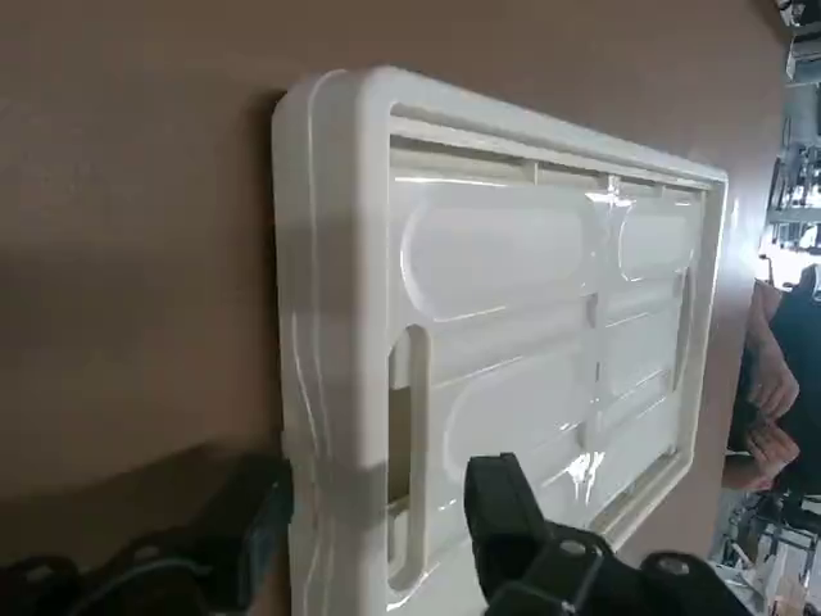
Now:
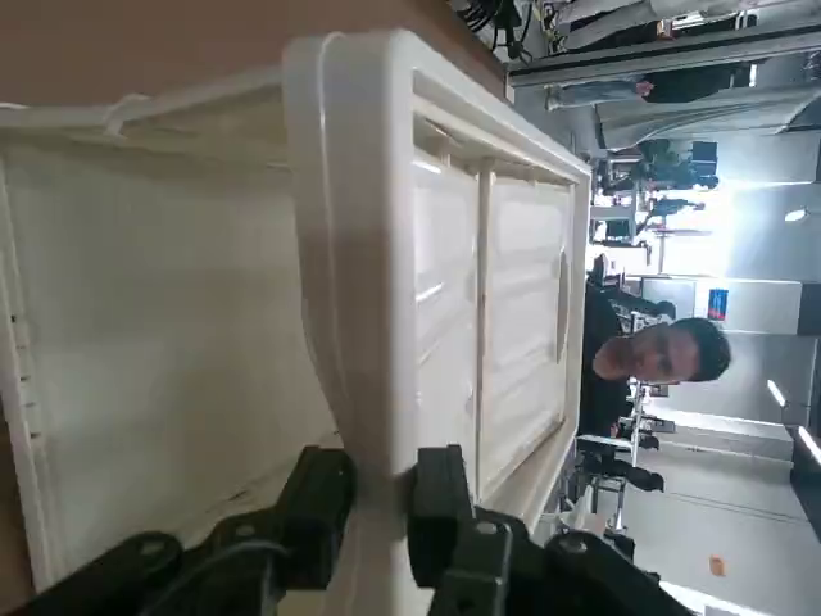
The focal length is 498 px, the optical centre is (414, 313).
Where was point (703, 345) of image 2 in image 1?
out of view
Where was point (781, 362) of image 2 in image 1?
out of view
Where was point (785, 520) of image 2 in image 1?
out of view
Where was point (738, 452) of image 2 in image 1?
out of view
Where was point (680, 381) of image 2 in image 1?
out of view
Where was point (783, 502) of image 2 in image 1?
out of view
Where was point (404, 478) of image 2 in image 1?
moved
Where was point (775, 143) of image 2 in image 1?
out of view
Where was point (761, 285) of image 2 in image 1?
out of view
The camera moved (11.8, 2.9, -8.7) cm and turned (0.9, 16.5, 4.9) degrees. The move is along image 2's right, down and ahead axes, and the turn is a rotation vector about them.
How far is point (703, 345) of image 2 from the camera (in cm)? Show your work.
Same point in image 1: out of view, so can't triangulate
Depth ≈ 133.5 cm
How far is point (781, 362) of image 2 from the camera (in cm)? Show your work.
Same point in image 1: out of view, so can't triangulate
Depth ≈ 625.7 cm
